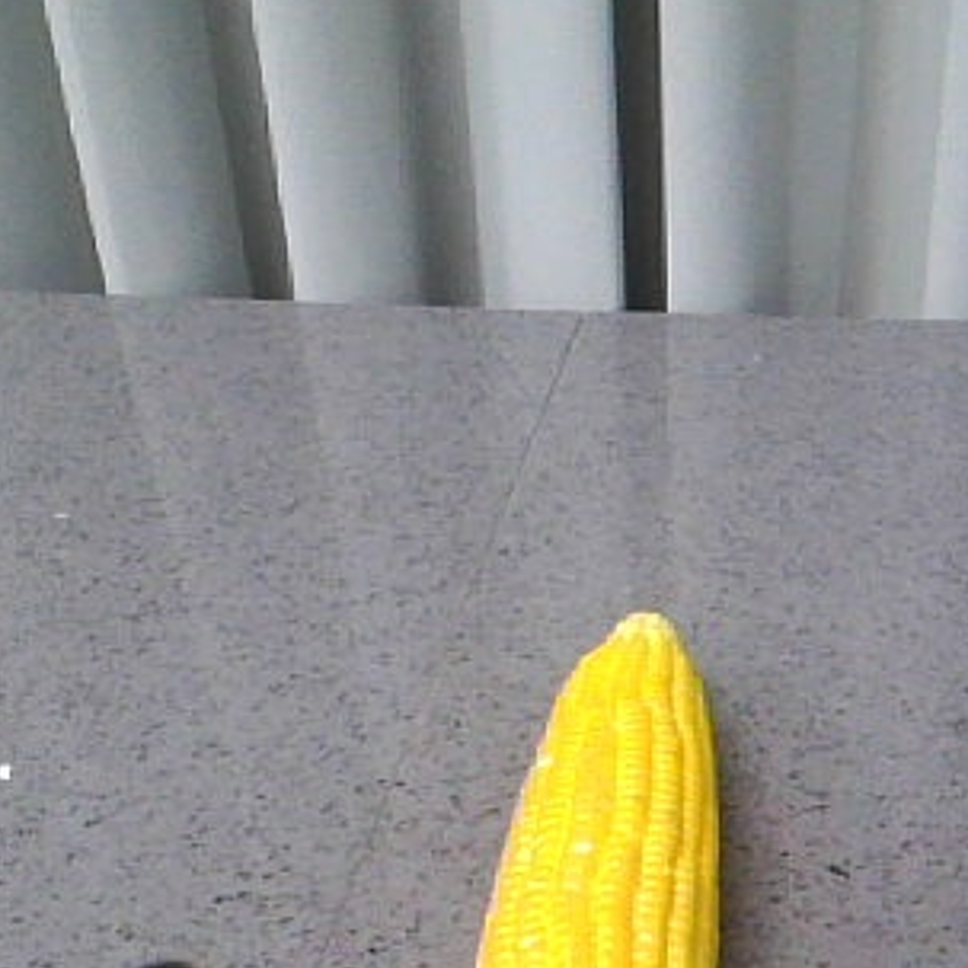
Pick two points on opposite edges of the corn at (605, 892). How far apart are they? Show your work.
Actual size ≈ 4.8 cm
Endpoints: (501, 869), (716, 918)
Apparent size = √((716 − 501)² + (918 − 869)²) = 221 px
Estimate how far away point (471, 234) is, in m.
0.719
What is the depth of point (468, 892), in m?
0.397
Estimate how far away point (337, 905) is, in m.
0.392
